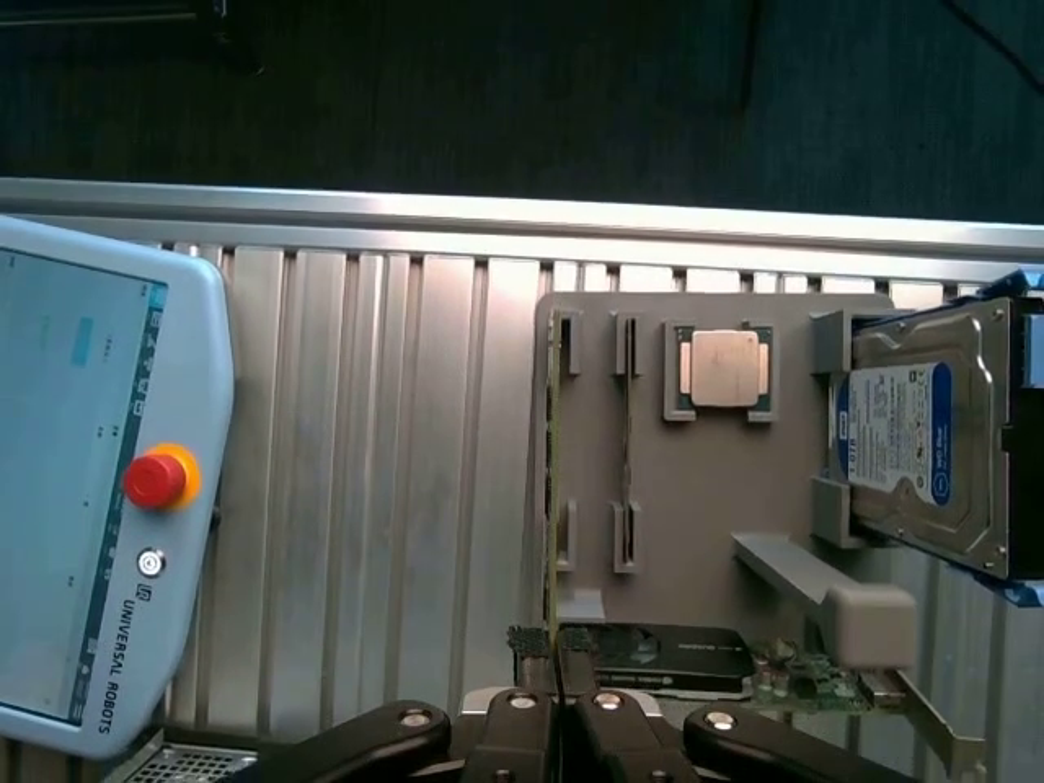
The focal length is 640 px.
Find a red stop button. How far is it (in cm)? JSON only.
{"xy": [154, 480], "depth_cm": 33.7}
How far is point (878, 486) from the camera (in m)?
0.309
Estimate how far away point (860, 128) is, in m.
1.226
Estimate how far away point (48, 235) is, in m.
0.361
